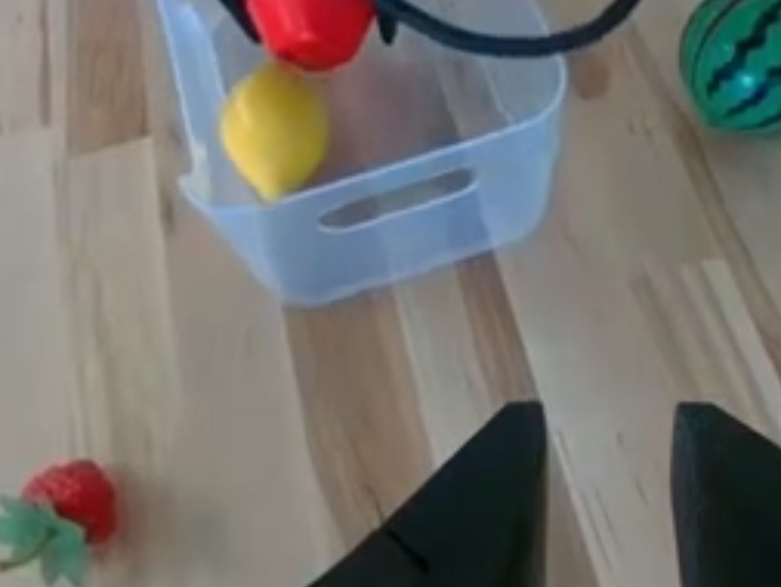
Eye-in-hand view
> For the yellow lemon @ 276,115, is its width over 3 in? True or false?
False.
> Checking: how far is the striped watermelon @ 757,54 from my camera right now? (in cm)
39.5 cm.
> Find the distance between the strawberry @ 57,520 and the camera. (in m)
0.331 m.
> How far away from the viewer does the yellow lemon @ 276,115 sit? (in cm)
38.1 cm.
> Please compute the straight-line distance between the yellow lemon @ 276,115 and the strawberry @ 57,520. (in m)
0.163 m.
